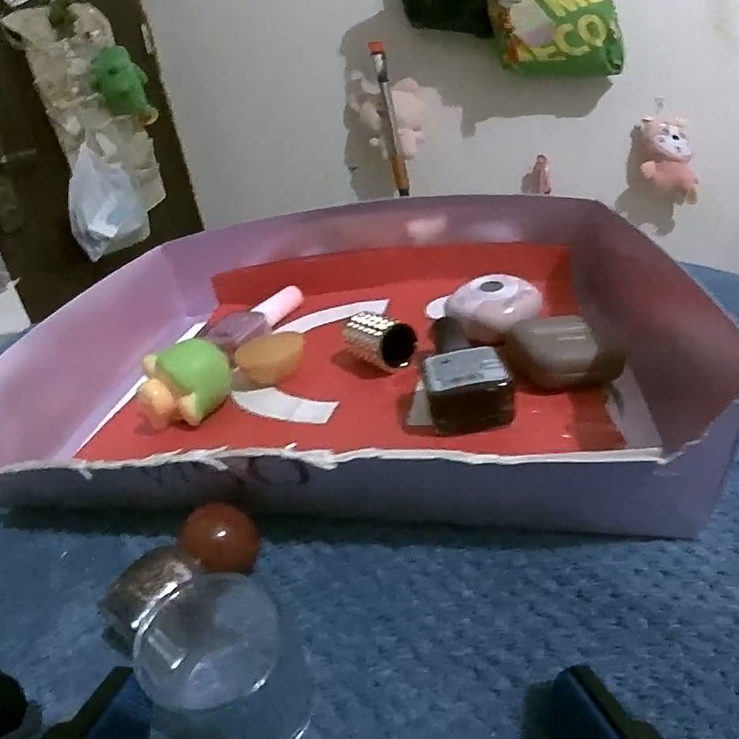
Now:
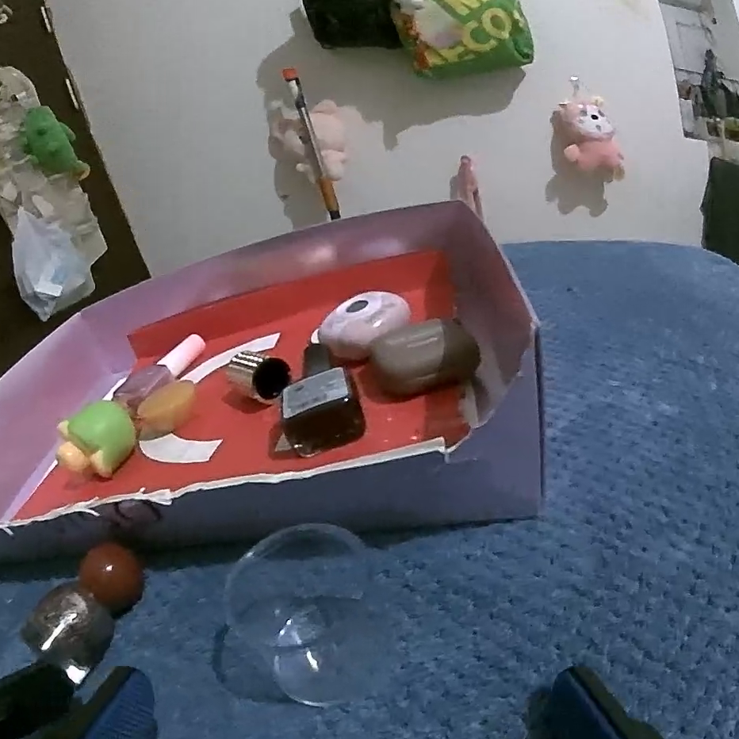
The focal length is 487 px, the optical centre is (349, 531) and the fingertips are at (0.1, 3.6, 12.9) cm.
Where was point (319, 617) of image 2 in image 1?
[483, 619]
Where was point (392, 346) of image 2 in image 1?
[538, 335]
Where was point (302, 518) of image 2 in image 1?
[477, 506]
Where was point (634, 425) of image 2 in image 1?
out of view
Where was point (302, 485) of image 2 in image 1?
[501, 472]
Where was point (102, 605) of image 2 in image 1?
[209, 577]
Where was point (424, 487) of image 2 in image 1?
[617, 494]
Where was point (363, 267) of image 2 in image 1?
[482, 248]
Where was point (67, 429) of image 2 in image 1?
[155, 364]
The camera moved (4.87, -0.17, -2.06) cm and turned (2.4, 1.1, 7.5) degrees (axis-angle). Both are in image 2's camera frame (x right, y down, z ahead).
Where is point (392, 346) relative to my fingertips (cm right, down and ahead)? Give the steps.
In image 1: (538, 335)
Lens distortion: too large to triangulate
Estimated depth ~ 21.6 cm
Right of the camera ~ 2.0 cm
Down from the camera ~ -8.7 cm
From the fingertips = (right, down, depth) - fingertips = (2.0, -8.7, 21.6) - (0.1, 3.6, 12.9) = (1.9, -12.3, 8.7) cm
Is that point where the fingertips would close? no
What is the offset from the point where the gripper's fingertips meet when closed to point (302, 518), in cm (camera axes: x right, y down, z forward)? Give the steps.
In image 1: (477, 506)
Lens distortion: small
Without the rotation = (477, 506) rotated by (-2.4, -1.1, -7.5) degrees = (464, 511)
Shift in x = 464 - 302 = 162 px
Pixels from centre = 464 - 349 = 115 px
Depth = (focal length * move right - pixels from centre * move ahead) / shift = (487 * 4.87 - 115 * (-2.06)) / 162 = (2371.69 - (-236.9)) / 162 = 2608.59 / 162 = 16.1 cm
Right of the camera = (x - centre x) * depth / focal length = (302 - 349) * 16.1 / 487 = -1.6 cm
Down from the camera = (y - centre y) * depth / focal length = (518 - 531) * 16.1 / 487 = -0.4 cm
From the fingertips = (right, down, depth) - fingertips = (-1.6, -0.4, 16.1) - (0.1, 3.6, 12.9) = (-1.7, -4.0, 3.2) cm
Is that point where the fingertips would close? no
